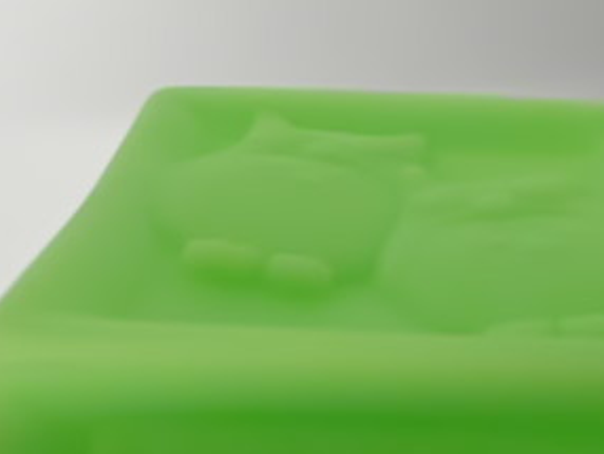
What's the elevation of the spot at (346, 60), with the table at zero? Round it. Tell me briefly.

It's 0.00 m up.

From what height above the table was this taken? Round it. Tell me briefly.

It's 0.23 m up.

